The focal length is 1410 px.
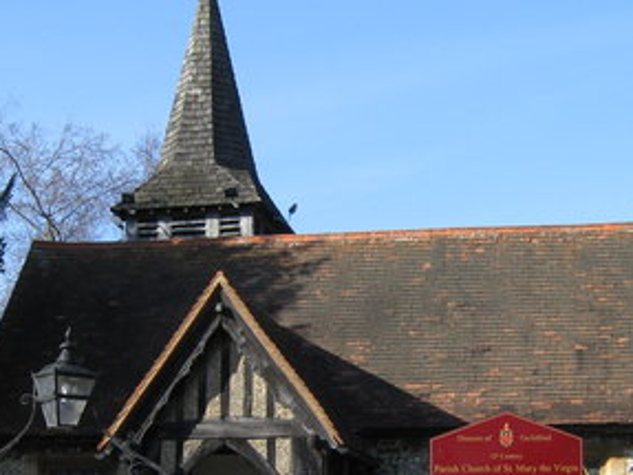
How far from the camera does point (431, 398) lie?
21098 millimetres

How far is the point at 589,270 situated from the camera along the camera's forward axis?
78.5 ft

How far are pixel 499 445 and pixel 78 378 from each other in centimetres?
416

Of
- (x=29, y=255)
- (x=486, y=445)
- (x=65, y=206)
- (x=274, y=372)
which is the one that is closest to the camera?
(x=486, y=445)

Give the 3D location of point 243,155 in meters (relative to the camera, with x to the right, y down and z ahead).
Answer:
(-1.72, -1.93, 34.06)

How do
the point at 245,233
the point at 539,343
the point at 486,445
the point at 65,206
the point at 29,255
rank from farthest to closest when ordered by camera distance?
the point at 65,206, the point at 245,233, the point at 29,255, the point at 539,343, the point at 486,445

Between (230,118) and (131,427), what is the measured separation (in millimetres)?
16505

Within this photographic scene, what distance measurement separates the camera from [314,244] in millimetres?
25643

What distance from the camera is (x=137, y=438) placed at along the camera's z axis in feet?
60.7

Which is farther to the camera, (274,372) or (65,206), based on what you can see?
(65,206)

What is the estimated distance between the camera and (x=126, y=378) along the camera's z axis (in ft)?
73.5

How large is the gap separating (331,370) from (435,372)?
1614mm

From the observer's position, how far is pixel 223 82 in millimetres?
34622

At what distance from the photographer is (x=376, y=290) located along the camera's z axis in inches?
945

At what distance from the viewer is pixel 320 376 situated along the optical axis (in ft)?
70.3

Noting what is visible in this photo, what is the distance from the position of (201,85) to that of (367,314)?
1248cm

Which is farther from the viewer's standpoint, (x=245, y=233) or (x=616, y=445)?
(x=245, y=233)

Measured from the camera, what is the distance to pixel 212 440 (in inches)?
726

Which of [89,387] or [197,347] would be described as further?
[197,347]

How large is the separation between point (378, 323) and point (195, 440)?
5366mm

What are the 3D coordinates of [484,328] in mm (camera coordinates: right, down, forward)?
(2700, 1455, 22651)

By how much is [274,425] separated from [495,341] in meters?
5.25

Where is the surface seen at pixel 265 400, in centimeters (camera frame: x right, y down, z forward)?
(-67, 214, 1855)
